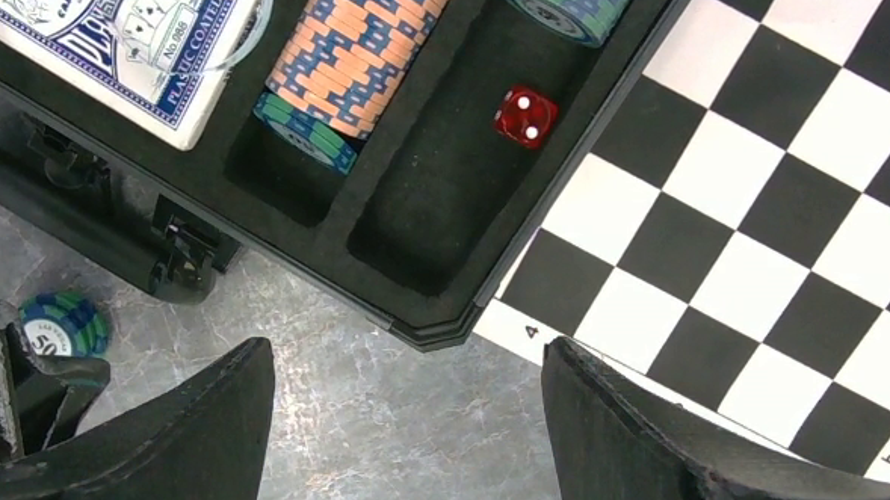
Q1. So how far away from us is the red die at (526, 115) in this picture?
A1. It's roughly 23 centimetres from the lens.

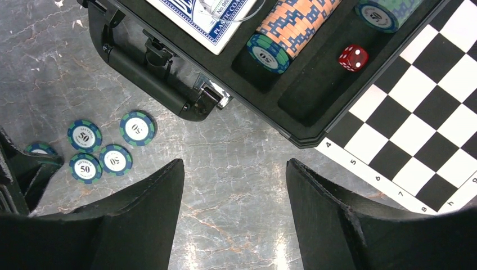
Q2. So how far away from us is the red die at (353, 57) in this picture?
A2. It's roughly 21 centimetres from the lens.

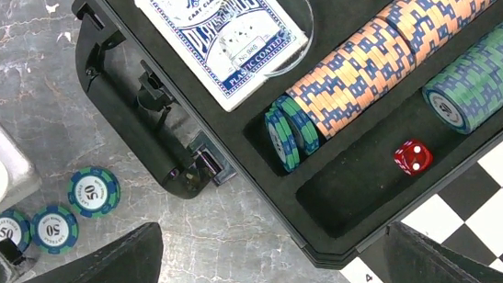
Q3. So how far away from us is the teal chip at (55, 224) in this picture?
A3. It's roughly 32 centimetres from the lens.

